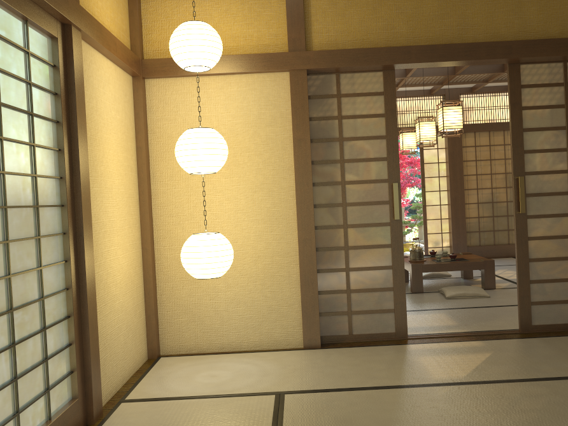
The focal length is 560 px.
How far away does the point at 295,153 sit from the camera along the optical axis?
4494mm

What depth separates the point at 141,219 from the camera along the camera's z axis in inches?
176

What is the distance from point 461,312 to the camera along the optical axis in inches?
216

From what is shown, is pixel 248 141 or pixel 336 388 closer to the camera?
pixel 336 388

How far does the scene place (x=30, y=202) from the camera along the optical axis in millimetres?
2719

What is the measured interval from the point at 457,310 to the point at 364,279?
149cm

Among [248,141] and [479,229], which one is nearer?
[248,141]

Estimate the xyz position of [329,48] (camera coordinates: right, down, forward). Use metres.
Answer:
(0.37, -1.32, 4.52)

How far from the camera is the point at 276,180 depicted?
179 inches

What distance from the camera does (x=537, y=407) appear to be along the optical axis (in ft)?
9.90

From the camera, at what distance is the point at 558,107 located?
4.61m

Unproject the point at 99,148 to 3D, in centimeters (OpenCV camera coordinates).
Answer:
(-118, -42, 365)

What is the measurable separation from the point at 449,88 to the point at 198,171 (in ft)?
23.3

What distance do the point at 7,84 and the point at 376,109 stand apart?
2.91 meters

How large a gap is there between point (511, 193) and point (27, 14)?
8.83 m

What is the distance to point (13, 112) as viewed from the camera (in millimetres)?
2595

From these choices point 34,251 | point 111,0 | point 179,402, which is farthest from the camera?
point 111,0

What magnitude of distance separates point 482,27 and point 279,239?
2364 mm

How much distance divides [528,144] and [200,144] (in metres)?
2.74

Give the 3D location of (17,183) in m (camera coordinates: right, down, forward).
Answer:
(-1.21, -0.14, 2.61)

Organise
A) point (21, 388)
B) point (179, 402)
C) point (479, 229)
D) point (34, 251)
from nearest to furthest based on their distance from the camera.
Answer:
point (21, 388) < point (34, 251) < point (179, 402) < point (479, 229)

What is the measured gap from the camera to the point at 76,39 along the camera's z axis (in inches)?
127
